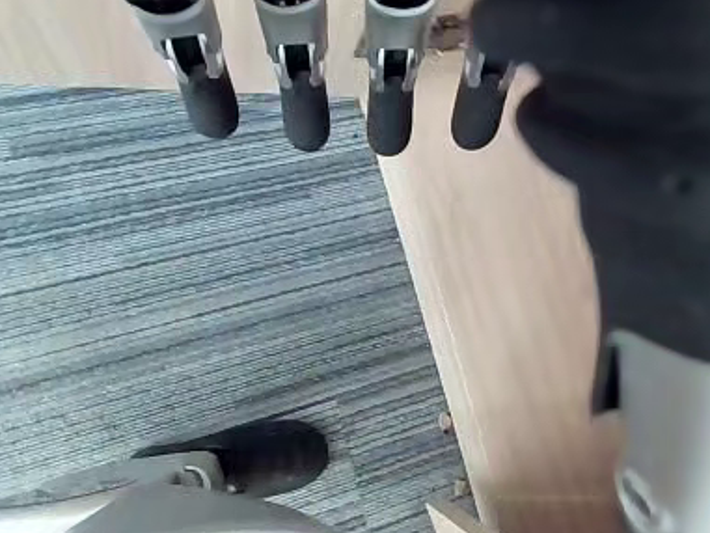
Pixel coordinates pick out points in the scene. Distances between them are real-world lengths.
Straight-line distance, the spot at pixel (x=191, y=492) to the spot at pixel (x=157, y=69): 42.6 centimetres.
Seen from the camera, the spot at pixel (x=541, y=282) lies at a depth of 58.6 centimetres.
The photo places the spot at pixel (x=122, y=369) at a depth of 55.8 centimetres.
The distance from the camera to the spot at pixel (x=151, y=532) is 13.5 centimetres.
